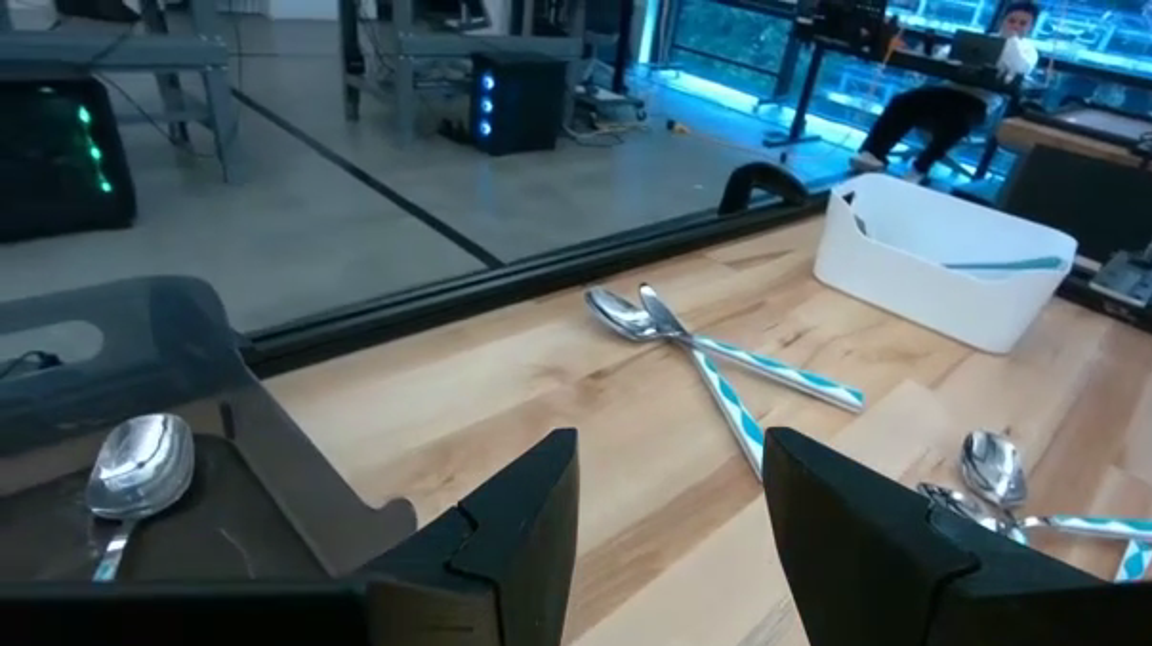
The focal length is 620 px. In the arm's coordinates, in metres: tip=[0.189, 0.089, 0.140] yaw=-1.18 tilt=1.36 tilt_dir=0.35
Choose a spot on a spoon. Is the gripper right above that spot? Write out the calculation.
Spoon: at (140, 467)
Where the gripper would land: below the image
Gap right in the image ≈ -0.188 m
Gap up in the image ≈ 0.106 m
Image right, in the arm's axes = (cos(yaw), sin(yaw)) = (cos(-1.18), sin(-1.18)) = (0.381, -0.925)
Image up, in the arm's axes = (-sin(yaw), cos(yaw)) = (0.925, 0.381)
Move = gap right × image right + gap up × image up = -0.188 × (0.381, -0.925) + 0.106 × (0.925, 0.381) = (0.026, 0.214) m
New position = tip + move = (0.189, 0.089) + (0.026, 0.214) = (0.215, 0.303) m
Length of the move = √(0.026² + 0.214²) = 0.216 m
Lined up (within 0.02 m)? 0.216 ≥ 0.02, so no
